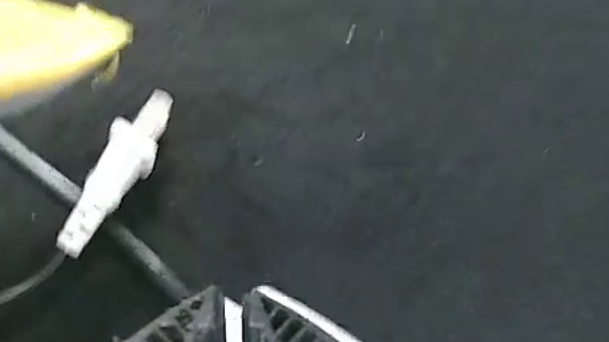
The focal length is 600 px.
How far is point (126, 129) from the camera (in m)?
0.18
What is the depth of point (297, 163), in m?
0.20
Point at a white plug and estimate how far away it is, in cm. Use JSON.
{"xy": [129, 156], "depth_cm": 18.0}
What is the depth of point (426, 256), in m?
0.20
